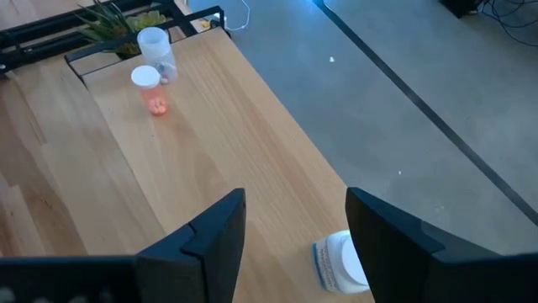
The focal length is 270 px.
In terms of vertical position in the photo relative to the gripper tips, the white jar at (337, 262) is further down.
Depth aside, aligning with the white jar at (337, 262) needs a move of 0.04 m right and 0.10 m down.
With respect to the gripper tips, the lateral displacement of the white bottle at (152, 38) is 0.15 m left.
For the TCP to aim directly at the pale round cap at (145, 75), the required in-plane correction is 0.14 m left and 0.03 m up.
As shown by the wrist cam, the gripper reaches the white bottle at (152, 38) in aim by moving up.
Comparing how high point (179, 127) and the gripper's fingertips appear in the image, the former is higher.
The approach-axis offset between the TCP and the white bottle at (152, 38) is 0.23 m.
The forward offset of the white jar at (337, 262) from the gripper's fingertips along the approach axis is 0.08 m.
